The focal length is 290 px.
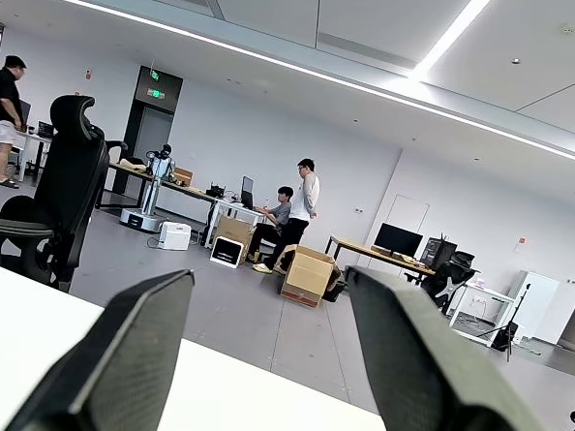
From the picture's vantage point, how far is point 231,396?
341 millimetres

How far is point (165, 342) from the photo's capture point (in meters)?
0.075

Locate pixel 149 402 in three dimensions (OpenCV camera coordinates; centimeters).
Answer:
(-3.3, 4.4, 6.5)

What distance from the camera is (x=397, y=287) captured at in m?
0.073

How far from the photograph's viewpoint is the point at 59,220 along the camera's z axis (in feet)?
3.299

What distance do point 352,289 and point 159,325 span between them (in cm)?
5.8

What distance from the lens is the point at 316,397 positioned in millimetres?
395

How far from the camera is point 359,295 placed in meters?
0.087

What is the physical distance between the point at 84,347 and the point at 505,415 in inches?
3.00

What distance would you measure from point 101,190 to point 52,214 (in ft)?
0.593

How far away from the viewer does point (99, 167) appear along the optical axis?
1.014m

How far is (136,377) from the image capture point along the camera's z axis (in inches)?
2.38

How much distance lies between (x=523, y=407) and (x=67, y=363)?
81 millimetres

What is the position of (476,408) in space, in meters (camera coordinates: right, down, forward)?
(0.032, 0.033, 0.048)

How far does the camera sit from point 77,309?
42.0 centimetres

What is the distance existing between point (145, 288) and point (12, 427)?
0.035m

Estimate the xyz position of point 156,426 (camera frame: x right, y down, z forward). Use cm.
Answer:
(-3.3, 5.4, 6.9)
